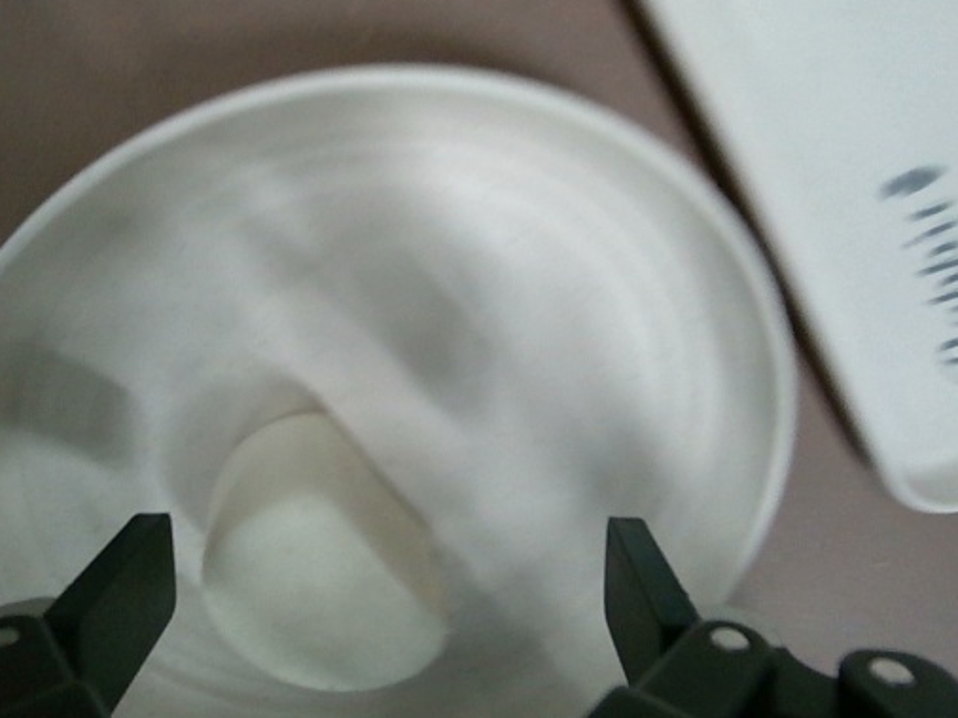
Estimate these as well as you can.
A grasp on the bun requires a jaw opening of about 0.065 m.
Measured from the camera, the bun is 0.157 m away.
